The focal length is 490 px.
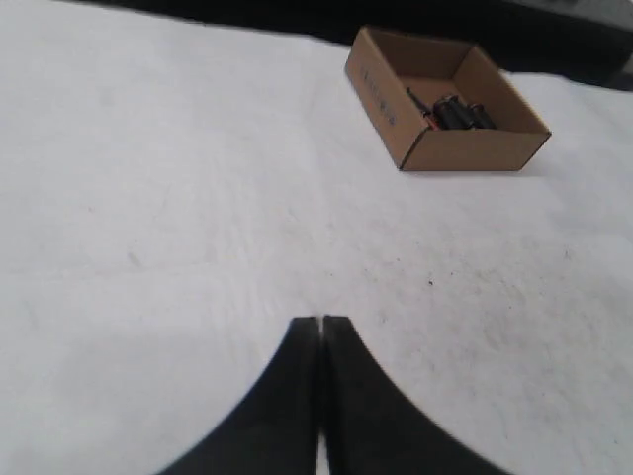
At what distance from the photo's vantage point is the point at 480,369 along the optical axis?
307 mm

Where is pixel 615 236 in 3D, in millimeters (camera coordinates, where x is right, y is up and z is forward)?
(277, -18, 458)

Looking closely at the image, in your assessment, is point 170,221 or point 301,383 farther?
point 170,221

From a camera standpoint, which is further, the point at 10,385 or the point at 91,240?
the point at 91,240

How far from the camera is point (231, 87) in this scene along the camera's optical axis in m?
0.397

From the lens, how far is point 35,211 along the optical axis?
273 millimetres

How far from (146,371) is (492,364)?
8.20 inches

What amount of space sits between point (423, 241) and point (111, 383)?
0.229 metres

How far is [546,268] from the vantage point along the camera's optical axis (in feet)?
1.290

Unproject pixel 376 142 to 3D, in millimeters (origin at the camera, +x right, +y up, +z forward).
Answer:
(51, 64, 424)

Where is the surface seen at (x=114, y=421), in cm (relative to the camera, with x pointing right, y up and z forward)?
(-9.1, -9.1, 22.0)

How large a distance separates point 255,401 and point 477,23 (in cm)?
69.9

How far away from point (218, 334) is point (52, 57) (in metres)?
0.242

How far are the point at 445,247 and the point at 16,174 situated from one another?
286 millimetres

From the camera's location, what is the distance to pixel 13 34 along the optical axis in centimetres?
35.4

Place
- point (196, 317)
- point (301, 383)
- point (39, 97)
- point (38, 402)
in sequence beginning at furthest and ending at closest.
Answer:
point (39, 97) > point (196, 317) > point (38, 402) > point (301, 383)

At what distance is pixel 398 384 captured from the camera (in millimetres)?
280

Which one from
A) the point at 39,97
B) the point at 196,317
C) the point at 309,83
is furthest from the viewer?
the point at 309,83

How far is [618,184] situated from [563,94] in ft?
0.524

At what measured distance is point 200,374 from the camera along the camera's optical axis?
0.246 meters

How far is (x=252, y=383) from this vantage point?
251mm

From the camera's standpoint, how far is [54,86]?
330 millimetres
